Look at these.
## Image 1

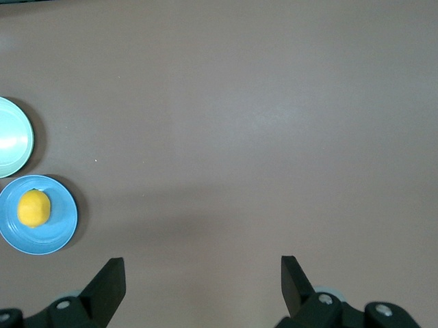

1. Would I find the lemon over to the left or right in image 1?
Left
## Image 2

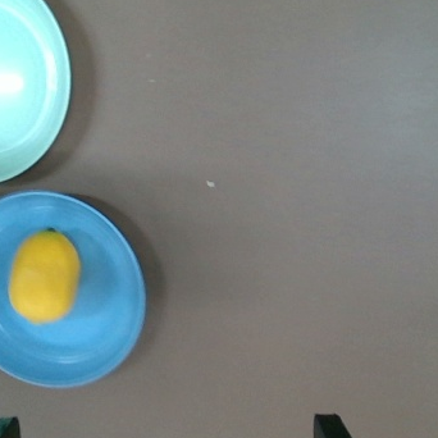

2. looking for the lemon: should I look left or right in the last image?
Left
